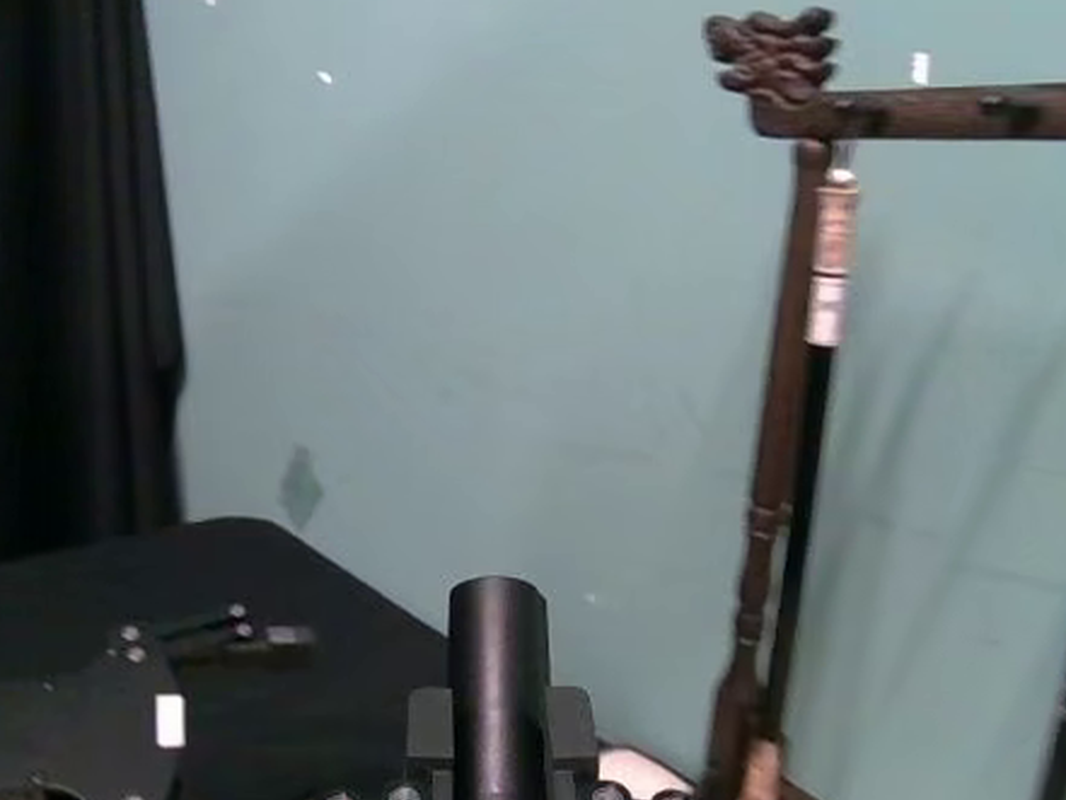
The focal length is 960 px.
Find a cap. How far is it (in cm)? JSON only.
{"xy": [503, 668], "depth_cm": 16.2}
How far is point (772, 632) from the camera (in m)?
0.311
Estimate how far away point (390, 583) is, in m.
0.697
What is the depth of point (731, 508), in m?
0.459
